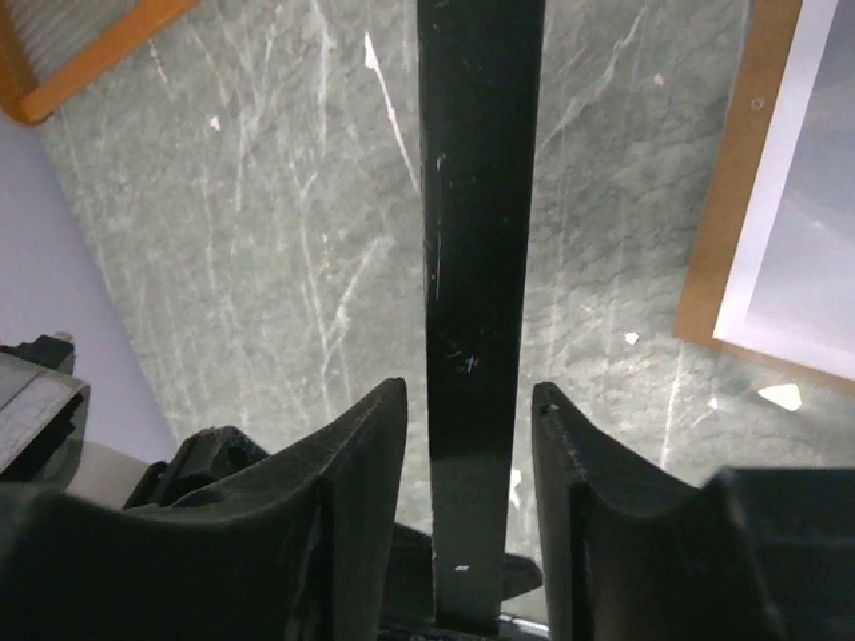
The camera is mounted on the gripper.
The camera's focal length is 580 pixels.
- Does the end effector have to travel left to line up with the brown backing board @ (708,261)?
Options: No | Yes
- No
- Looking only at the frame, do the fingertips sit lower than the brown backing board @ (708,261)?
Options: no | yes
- yes
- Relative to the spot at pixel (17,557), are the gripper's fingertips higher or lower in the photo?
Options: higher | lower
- higher
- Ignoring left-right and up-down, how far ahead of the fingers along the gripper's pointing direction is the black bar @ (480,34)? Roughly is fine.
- 18 millimetres.
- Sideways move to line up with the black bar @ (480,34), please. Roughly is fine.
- Right: 4 millimetres.
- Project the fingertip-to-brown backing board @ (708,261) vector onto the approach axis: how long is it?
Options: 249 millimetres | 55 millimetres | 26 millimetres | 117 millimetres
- 117 millimetres
